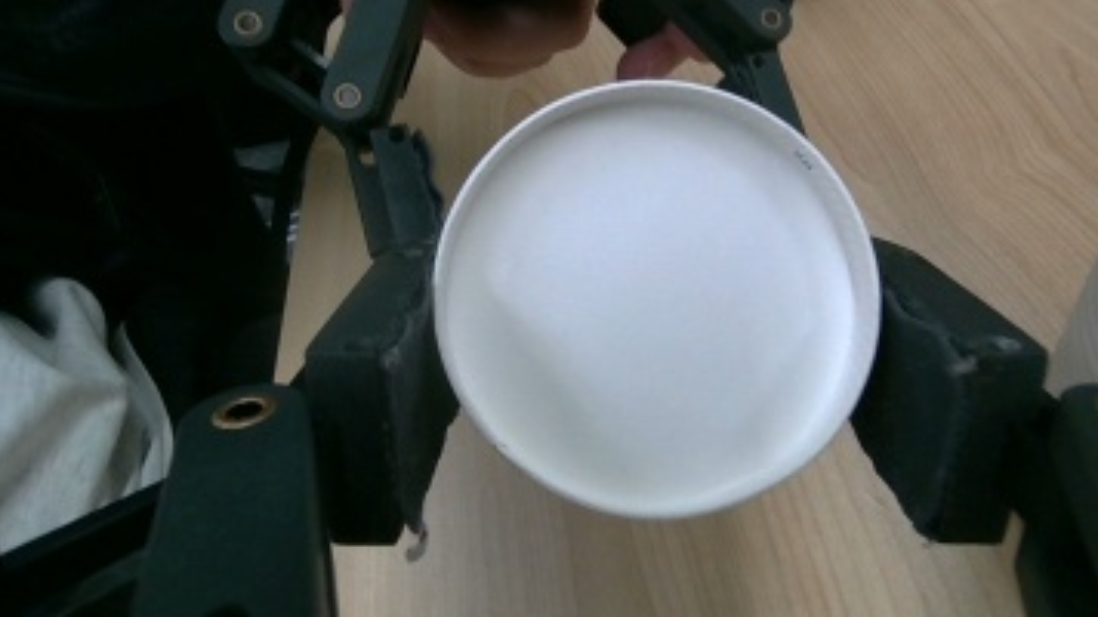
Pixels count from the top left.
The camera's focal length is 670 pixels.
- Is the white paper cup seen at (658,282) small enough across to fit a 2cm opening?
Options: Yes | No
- No
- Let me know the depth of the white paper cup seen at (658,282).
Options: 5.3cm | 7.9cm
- 7.9cm
